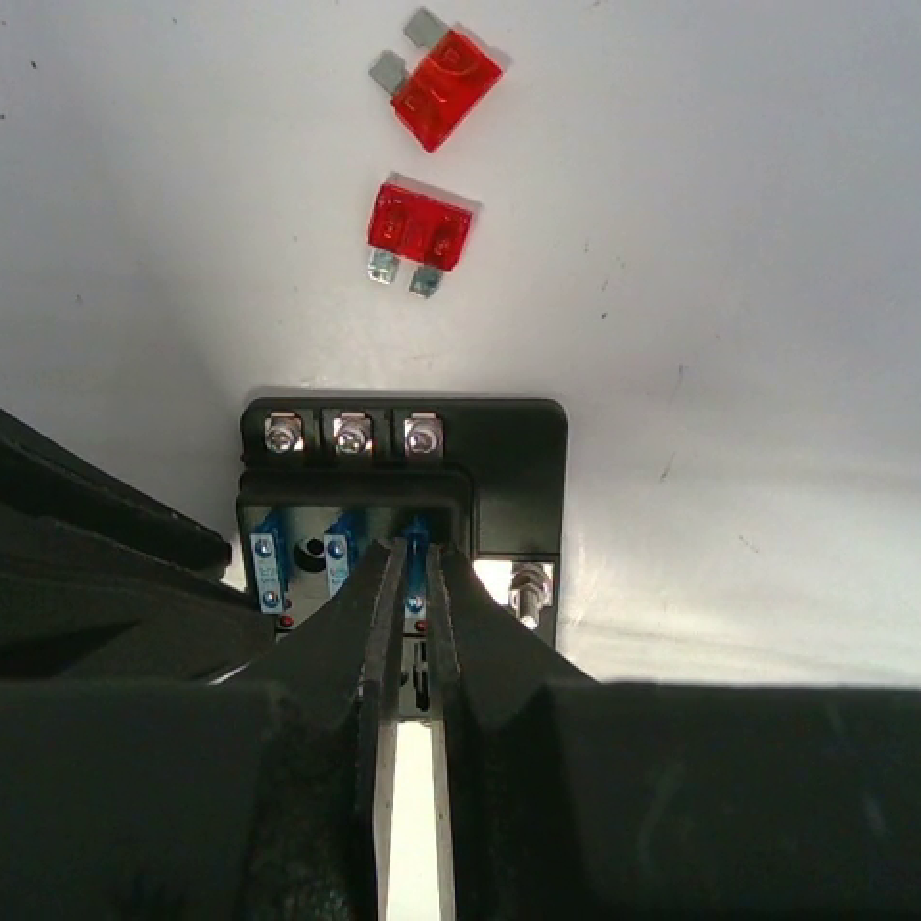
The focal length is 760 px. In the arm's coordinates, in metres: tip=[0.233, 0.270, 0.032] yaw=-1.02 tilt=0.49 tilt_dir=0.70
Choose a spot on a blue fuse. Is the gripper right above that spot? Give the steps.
Blue fuse: pixel (267, 545)
Where the gripper would land: (402, 548)
Offset right in the picture ≈ -0.027 m
Offset up in the picture ≈ 0.000 m
Picture right, in the arm's axes = (cos(yaw), sin(yaw)) = (cos(-1.02), sin(-1.02)) = (0.523, -0.852)
Picture up, in the arm's axes = (-sin(yaw), cos(yaw)) = (0.852, 0.523)
Move = offset right × picture right + offset up × picture up = -0.027 × (0.523, -0.852) + 0.000 × (0.852, 0.523) = (-0.014, 0.023) m
Goal = tip + move = (0.233, 0.270) + (-0.014, 0.023) = (0.219, 0.293) m
Distance to move = √((-0.014)² + 0.023²) = 0.027 m
Lined up (within 0.02 m)? 0.027 ≥ 0.02, so no
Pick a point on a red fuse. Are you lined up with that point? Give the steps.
Red fuse: pixel (430, 100)
Where the gripper would land: (402, 548)
Offset right in the picture ≈ 0.005 m
Offset up in the picture ≈ 0.083 m
Picture right, in the arm's axes = (cos(yaw), sin(yaw)) = (cos(-1.02), sin(-1.02)) = (0.523, -0.852)
Picture up, in the arm's axes = (-sin(yaw), cos(yaw)) = (0.852, 0.523)
Move = offset right × picture right + offset up × picture up = 0.005 × (0.523, -0.852) + 0.083 × (0.852, 0.523) = (0.073, 0.039) m
Goal = tip + move = (0.233, 0.270) + (0.073, 0.039) = (0.306, 0.309) m
Distance to move = √(0.073² + 0.039²) = 0.083 m
Lined up (within 0.02 m)? 0.083 ≥ 0.02, so no
